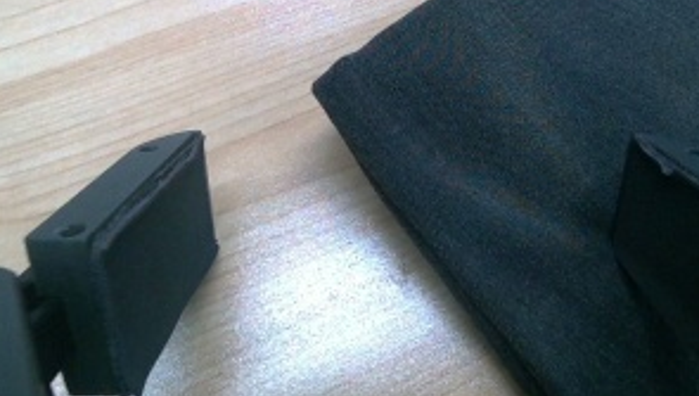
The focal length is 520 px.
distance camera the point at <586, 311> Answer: Looks like 3.3 inches.
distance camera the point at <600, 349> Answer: Looks like 3.2 inches.
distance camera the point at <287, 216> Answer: Looks like 4.2 inches.
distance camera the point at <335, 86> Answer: Looks like 4.0 inches.
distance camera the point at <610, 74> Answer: Looks like 3.9 inches.
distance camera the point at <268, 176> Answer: Looks like 4.3 inches.
